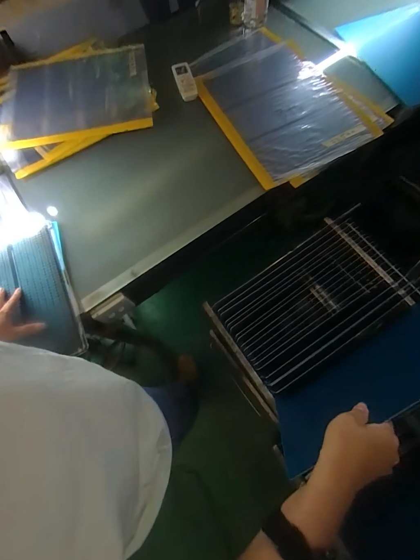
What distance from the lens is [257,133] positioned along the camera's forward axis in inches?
28.69

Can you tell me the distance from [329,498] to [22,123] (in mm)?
1148

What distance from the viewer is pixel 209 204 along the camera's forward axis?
695 millimetres

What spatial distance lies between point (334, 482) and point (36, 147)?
0.958m

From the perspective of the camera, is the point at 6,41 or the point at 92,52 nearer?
the point at 92,52

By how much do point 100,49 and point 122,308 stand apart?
83.9cm

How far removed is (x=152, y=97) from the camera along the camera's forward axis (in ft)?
2.674

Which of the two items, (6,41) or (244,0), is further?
(6,41)

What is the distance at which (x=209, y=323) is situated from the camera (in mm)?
1277

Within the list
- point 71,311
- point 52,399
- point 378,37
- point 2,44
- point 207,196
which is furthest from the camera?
point 2,44

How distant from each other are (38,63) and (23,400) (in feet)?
3.610

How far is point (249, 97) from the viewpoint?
781 mm

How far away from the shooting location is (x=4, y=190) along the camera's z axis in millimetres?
736

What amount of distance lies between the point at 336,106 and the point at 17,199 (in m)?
0.953

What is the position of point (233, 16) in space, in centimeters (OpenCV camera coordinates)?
(8.0, -90.3, 89.9)

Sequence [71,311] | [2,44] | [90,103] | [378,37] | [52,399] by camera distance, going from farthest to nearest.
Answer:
[2,44]
[378,37]
[90,103]
[71,311]
[52,399]

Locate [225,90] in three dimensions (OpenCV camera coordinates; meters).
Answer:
(0.046, -0.570, 0.790)

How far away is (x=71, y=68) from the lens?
0.842 meters

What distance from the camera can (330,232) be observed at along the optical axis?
68.1 cm

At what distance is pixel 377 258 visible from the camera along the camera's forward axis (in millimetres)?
676

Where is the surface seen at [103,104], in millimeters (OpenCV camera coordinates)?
(-337, -553, 827)

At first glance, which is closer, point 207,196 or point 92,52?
point 207,196

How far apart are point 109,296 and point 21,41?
144.6 cm
